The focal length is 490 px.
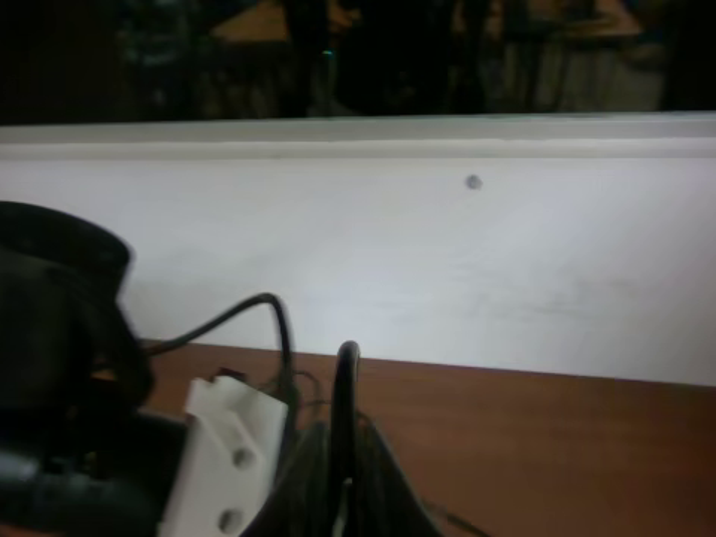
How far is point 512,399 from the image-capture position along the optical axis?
2.378ft

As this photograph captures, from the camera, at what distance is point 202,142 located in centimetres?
60.9

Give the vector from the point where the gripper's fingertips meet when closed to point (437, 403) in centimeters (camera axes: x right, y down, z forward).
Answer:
(12.1, 16.8, 63.4)

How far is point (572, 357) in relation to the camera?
72.5 cm

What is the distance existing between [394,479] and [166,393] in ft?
2.612

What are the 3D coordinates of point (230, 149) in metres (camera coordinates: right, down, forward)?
(-0.160, -0.149, 0.604)

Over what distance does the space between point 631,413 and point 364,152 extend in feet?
1.726

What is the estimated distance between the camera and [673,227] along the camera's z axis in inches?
22.18

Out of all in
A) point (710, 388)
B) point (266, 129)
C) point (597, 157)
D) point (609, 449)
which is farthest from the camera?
point (710, 388)

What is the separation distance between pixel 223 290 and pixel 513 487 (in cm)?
50.0

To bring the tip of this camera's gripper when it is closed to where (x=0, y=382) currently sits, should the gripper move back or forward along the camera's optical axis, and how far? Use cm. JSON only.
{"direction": "forward", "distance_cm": 6.5}

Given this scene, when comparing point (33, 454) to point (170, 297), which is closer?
point (33, 454)

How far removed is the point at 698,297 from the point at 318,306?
1.675ft

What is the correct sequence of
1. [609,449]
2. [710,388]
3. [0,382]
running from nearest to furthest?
[0,382], [609,449], [710,388]

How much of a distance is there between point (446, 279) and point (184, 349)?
0.483 m

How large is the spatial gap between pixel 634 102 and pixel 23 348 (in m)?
0.629

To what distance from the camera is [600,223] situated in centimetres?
57.6

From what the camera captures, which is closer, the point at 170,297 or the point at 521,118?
the point at 521,118

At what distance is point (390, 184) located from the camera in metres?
0.591

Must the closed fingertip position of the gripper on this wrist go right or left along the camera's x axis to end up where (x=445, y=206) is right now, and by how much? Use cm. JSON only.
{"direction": "right", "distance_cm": 10.9}

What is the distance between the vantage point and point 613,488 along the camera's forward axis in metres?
0.613

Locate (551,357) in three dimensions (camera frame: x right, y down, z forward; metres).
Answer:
(0.290, 0.134, 0.733)

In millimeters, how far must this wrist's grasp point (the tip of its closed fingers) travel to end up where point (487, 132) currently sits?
514

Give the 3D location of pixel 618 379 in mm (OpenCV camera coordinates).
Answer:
(394, 168, 738)

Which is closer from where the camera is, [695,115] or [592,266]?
[695,115]

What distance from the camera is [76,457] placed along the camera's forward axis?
18.3 cm

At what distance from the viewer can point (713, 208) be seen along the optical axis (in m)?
0.541
